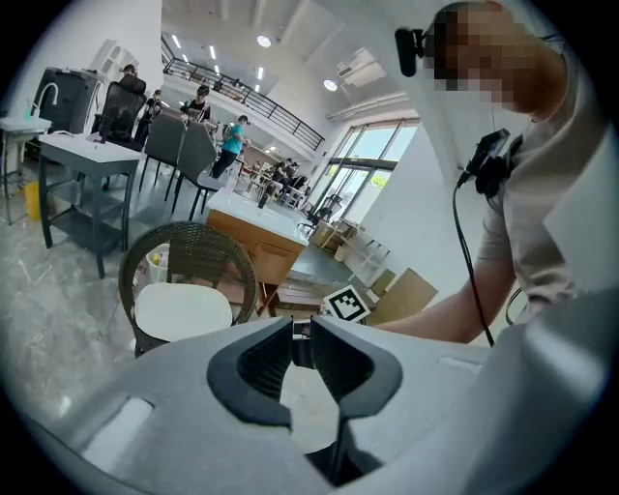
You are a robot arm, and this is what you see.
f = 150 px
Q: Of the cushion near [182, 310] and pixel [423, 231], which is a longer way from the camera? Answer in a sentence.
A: I think pixel [423, 231].
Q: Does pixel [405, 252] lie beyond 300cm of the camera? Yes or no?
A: no
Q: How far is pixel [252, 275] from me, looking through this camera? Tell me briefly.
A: Approximately 63.5cm.
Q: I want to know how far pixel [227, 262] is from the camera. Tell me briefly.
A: Somewhere near 67.2cm.
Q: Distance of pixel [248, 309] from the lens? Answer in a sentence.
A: That's 57.0cm.
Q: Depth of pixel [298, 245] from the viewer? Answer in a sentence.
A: The camera is 89.7cm from pixel [298, 245].
